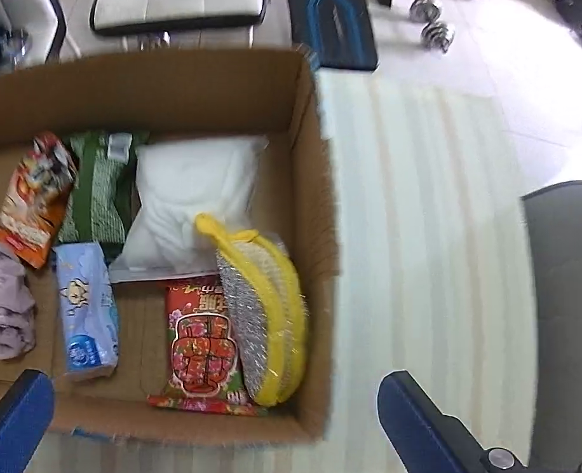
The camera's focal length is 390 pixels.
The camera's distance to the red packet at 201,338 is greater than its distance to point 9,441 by 218 mm.
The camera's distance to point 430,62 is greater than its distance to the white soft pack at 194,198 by 1061 mm.
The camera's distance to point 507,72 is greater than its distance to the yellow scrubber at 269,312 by 1183 mm.
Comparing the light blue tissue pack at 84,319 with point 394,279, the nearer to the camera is the light blue tissue pack at 84,319.
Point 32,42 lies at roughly 733 mm from the camera.
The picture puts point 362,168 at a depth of 334 mm.
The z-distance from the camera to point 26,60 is 725 mm.
